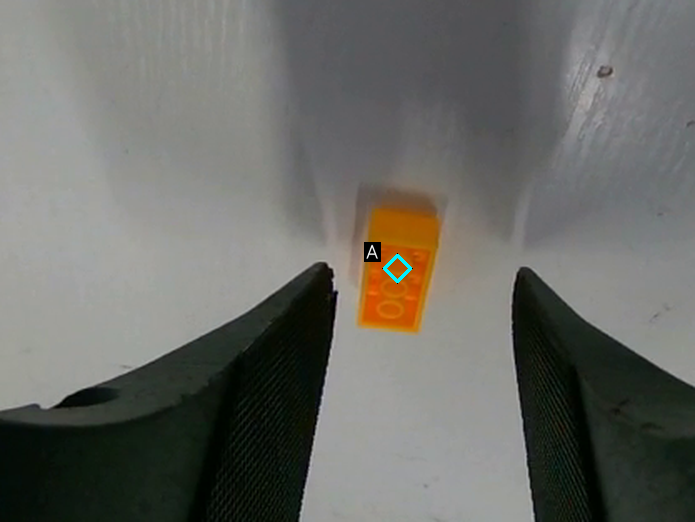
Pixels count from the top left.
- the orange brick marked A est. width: 1.6 cm
